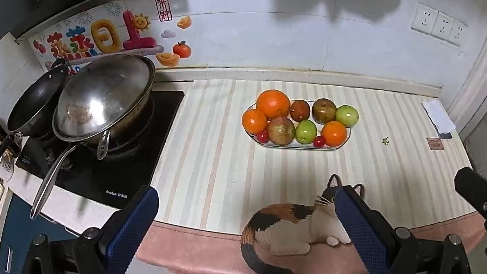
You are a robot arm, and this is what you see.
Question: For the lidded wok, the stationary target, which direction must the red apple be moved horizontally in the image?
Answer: left

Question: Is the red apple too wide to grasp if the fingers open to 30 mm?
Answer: yep

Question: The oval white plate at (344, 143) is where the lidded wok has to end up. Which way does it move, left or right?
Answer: right

